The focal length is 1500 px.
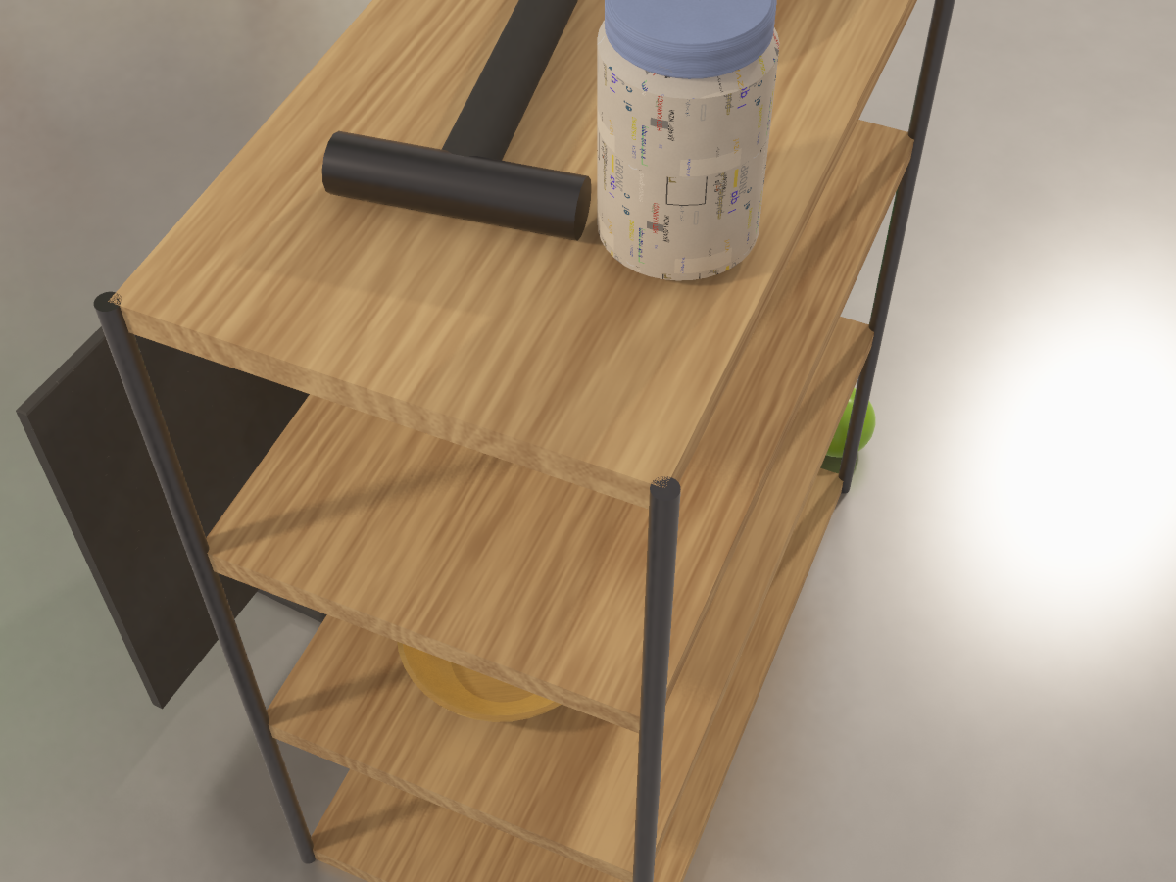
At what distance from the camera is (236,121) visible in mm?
1522

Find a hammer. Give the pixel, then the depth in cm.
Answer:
(475, 146), 62.9 cm

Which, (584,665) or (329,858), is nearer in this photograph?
(584,665)

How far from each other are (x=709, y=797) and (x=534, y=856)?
0.127m

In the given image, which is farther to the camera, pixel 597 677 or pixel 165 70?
pixel 165 70

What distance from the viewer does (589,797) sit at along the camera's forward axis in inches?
33.36

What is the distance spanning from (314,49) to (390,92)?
0.963 m

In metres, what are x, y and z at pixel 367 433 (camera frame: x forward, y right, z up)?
(0.789, -0.116, 0.004)

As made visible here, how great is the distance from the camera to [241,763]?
1071 millimetres

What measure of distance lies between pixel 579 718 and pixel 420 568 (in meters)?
0.191

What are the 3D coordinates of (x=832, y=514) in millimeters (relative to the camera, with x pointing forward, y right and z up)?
(1207, 197, -59)

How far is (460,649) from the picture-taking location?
0.706 metres

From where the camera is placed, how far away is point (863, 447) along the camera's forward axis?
4.028 ft

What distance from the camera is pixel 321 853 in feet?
3.320

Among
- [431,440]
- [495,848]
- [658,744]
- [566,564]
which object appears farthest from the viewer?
[495,848]

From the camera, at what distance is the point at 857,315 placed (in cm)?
134.6

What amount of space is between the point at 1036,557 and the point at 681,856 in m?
0.385

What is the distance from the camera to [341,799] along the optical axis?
1.037 metres
